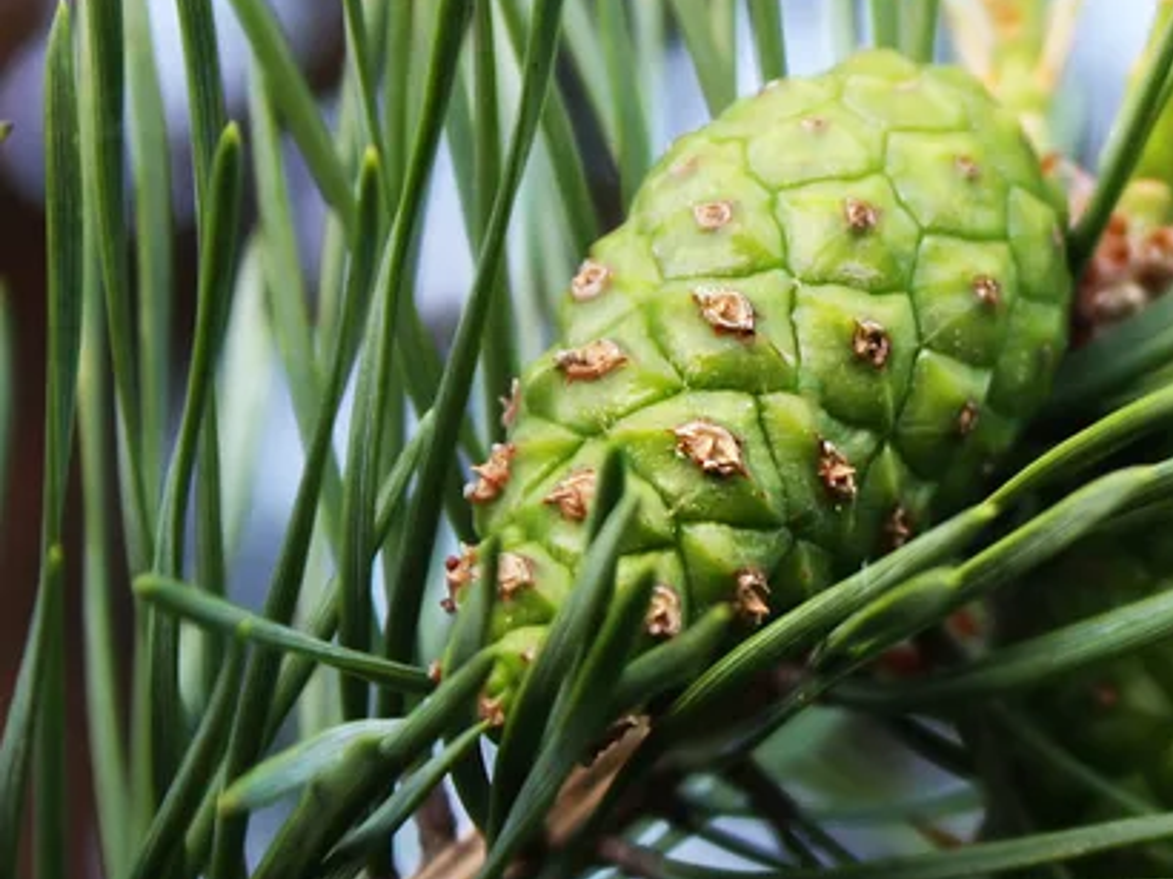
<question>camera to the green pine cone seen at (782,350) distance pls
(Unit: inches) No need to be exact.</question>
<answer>6 inches.</answer>
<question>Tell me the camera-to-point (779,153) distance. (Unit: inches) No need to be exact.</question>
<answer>6 inches.</answer>
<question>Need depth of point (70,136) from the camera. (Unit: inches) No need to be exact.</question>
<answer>5 inches.</answer>
